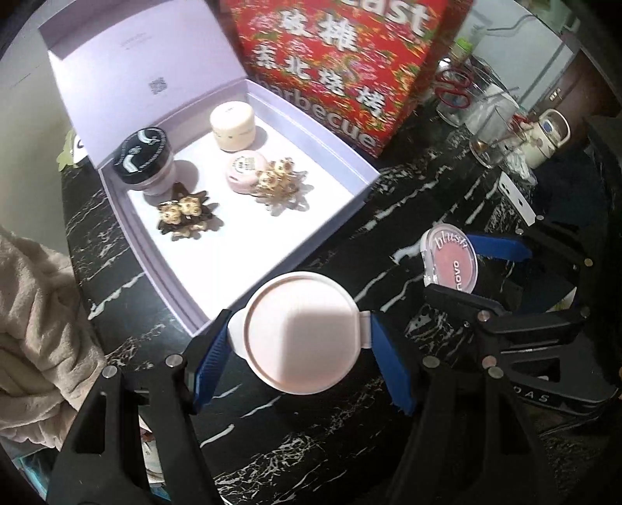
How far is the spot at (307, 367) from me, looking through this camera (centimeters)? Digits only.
10.2

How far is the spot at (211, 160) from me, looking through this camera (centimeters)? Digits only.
26.5

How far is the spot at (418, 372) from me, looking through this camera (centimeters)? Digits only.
6.9

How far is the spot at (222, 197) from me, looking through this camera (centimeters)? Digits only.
25.0

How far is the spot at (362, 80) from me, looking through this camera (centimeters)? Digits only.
20.2

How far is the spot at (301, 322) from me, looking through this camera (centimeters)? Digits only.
10.9

